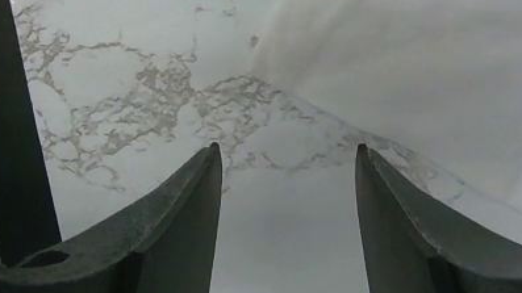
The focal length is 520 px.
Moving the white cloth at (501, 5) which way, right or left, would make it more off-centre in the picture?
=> right
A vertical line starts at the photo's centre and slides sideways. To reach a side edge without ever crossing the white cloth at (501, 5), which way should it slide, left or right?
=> left
